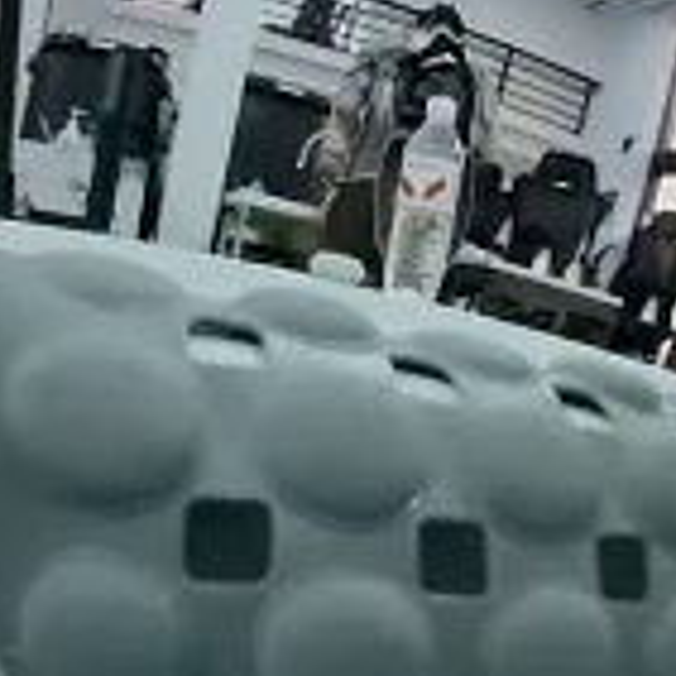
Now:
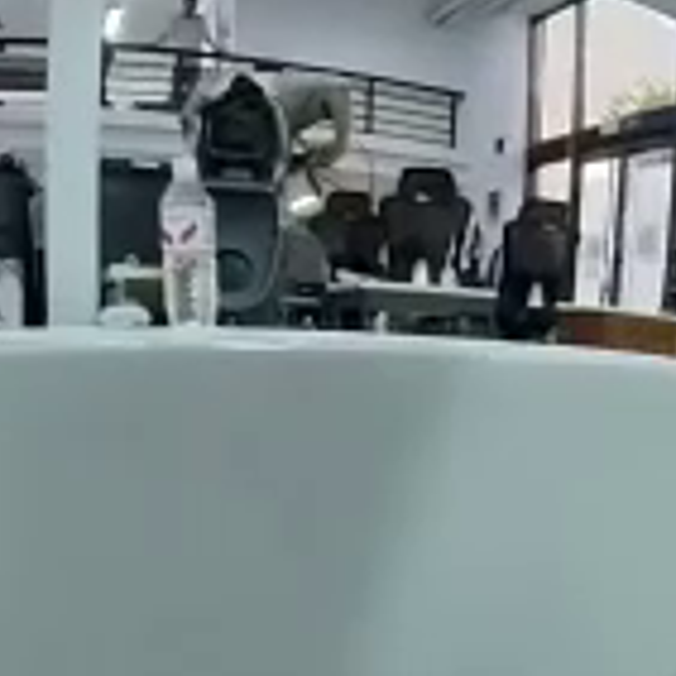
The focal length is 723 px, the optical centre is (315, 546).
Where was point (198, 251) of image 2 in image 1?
[435, 212]
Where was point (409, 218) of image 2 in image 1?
[541, 202]
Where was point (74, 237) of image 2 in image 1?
[202, 150]
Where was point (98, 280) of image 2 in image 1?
[218, 200]
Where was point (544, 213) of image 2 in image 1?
[673, 227]
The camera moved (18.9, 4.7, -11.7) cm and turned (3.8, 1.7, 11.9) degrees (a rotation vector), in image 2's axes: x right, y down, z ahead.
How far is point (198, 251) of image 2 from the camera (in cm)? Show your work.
Same point in image 1: (435, 212)
Lens distortion: too large to triangulate
Depth by eye ≈ 88.8 cm
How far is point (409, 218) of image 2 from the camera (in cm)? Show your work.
Same point in image 1: (541, 202)
Lens distortion: too large to triangulate
Depth by eye ≈ 374.5 cm
